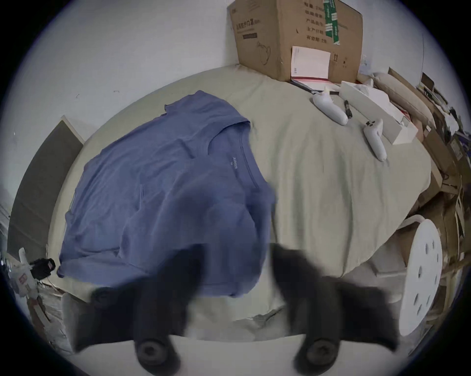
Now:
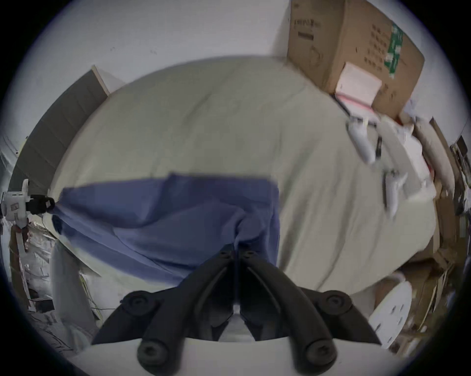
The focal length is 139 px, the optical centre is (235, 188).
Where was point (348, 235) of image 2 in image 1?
[351, 191]
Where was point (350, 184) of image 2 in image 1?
[334, 146]
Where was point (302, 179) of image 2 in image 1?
[287, 155]
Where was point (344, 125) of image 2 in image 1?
[308, 100]
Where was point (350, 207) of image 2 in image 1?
[343, 166]
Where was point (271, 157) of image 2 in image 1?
[251, 145]
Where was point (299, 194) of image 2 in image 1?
[289, 169]
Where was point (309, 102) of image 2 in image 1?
[270, 92]
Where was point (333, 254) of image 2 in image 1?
[345, 213]
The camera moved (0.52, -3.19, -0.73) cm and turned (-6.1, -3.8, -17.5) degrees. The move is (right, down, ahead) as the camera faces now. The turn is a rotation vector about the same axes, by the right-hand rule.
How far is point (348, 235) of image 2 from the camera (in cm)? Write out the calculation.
In image 1: (351, 191)
Lens distortion: too large to triangulate
Depth ≈ 16.6 cm
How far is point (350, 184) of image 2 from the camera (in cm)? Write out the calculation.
In image 1: (334, 146)
Lens distortion: too large to triangulate
Depth ≈ 20.5 cm
